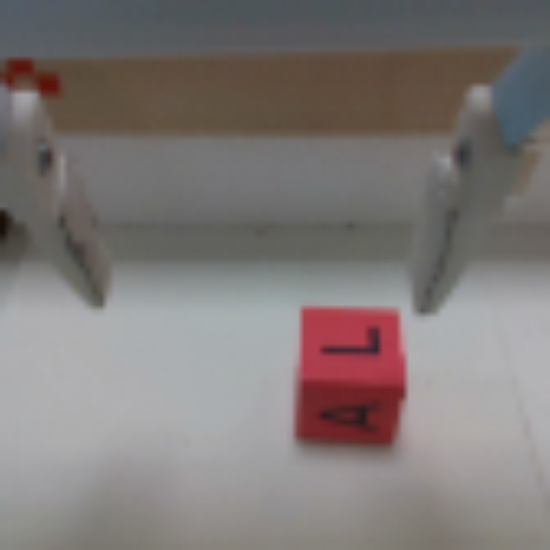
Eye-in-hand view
Q: When you look at this picture and think about how far things are from the camera, which would you say is nearer, the spot at pixel (304,409) or the spot at pixel (343,271)?
A. the spot at pixel (343,271)
B. the spot at pixel (304,409)
A: B
Q: How far away does the spot at pixel (252,468) sit from the point where this was shot?
A. 367 mm
B. 242 mm
C. 557 mm
A: B
Q: Looking at this photo, what's the depth of the spot at pixel (337,337)?
A. 236 mm
B. 145 mm
A: A
Q: Could you check if the spot at pixel (121,225) is closer to the camera than 200 mm?
A. No
B. Yes
A: A
Q: What's the 3D distance the spot at pixel (337,337) to the spot at pixel (121,225)?
A. 87 mm
B. 141 mm
C. 53 mm
A: B
Q: What's the camera's distance to the spot at pixel (435,108)?
A. 450 mm
B. 256 mm
C. 146 mm
A: B
Q: Depth of the spot at pixel (461,68) from the viewer?
A. 246 mm
B. 116 mm
A: A
